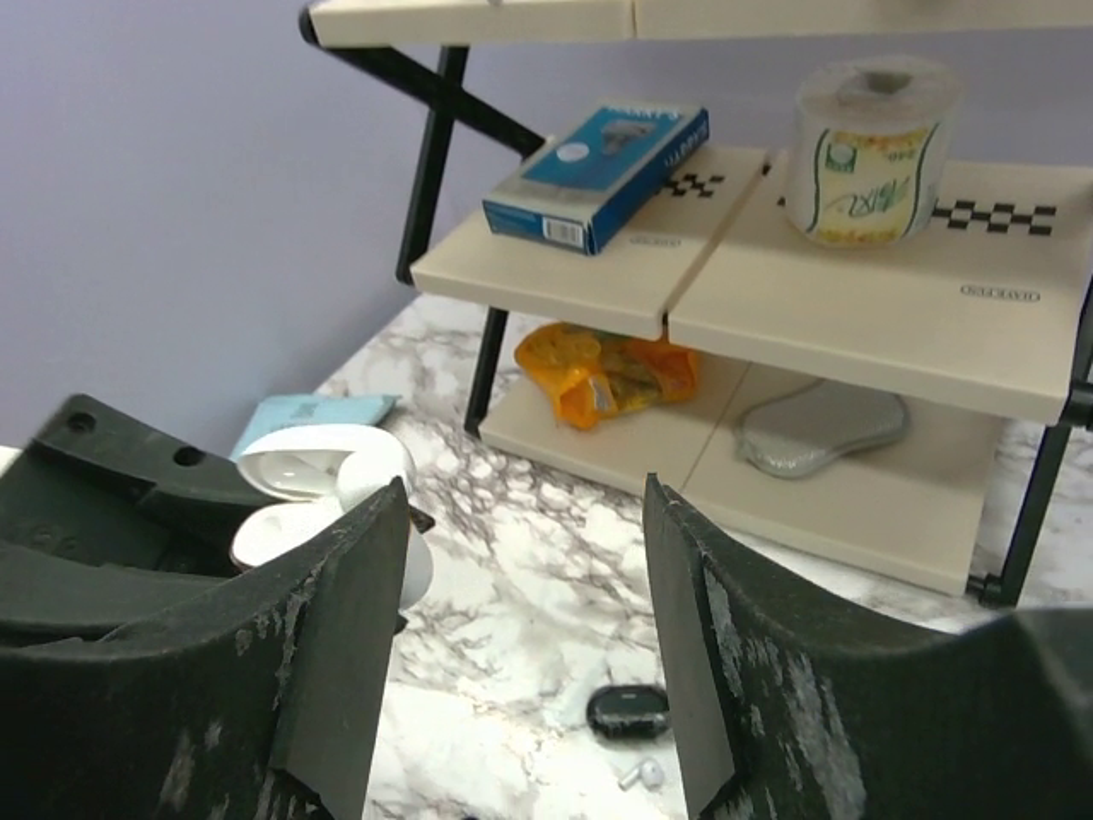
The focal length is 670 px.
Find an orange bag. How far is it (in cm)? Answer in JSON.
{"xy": [598, 374], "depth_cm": 63.7}
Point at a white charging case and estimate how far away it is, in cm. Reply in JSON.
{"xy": [325, 468], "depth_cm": 18.3}
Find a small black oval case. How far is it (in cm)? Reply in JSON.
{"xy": [624, 713], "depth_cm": 48.7}
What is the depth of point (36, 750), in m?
0.047
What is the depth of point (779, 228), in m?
0.509
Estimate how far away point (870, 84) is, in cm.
44.2
